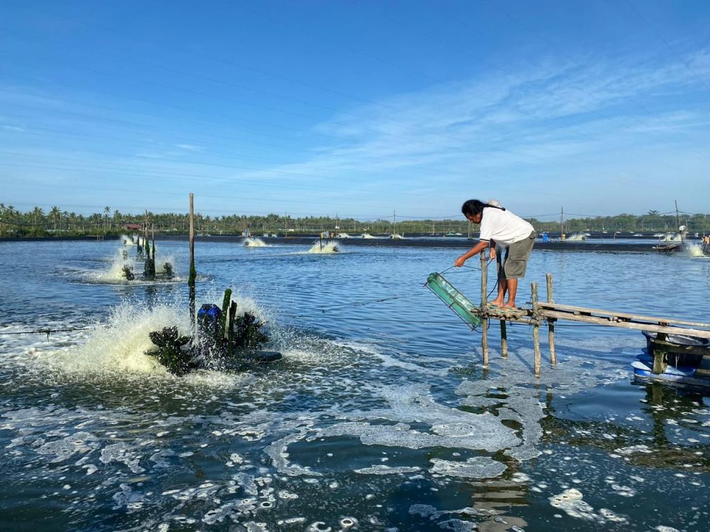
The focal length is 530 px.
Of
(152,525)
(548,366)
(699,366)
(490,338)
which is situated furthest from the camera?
(490,338)

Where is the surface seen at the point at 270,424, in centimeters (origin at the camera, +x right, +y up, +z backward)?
(-115, -217, -720)

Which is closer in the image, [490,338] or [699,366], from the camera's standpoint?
[699,366]

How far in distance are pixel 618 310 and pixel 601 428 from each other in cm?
1036

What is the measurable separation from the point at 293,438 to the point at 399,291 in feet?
50.7

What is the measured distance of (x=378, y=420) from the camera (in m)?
7.39

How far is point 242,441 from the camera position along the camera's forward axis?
6613 mm

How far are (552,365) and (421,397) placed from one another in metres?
3.33

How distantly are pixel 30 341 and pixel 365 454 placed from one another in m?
9.31

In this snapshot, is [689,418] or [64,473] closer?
[64,473]

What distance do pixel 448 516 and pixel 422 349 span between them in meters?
6.90

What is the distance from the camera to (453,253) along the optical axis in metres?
49.8

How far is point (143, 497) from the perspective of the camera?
5.20 m

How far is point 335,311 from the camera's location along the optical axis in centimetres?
1688

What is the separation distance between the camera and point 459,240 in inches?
2699

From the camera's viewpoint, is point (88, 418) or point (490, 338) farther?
point (490, 338)

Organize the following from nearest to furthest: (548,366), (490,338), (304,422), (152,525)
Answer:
1. (152,525)
2. (304,422)
3. (548,366)
4. (490,338)

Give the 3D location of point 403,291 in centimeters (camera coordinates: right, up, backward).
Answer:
(199, -107, -2167)

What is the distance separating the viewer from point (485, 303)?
32.7ft

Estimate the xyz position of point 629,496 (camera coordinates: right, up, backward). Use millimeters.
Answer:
(2794, -2349, -5352)

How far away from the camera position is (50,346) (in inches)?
450

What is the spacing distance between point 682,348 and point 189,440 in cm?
786

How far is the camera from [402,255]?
46875 mm
